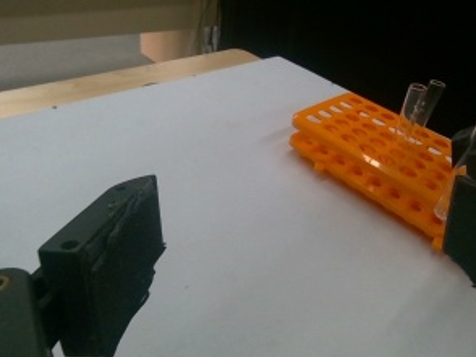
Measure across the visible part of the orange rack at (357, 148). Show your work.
True size ≈ 16.3 cm
Edges: (311, 107), (440, 193)
Size in pixels = √((440 − 311)² + (193 − 107)²) = 155 px
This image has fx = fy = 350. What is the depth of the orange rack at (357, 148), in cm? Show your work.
Distance from the camera = focal length × true size / size in pixels = 350 × 16.3 / 155 = 36.8 cm
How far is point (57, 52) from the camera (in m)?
2.086
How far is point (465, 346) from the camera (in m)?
0.249
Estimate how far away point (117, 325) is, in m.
0.074
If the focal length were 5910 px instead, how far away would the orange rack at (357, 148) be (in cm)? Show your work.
Distance from the camera = focal length × true size / size in pixels = 5910 × 16.3 / 155 = 621.5 cm
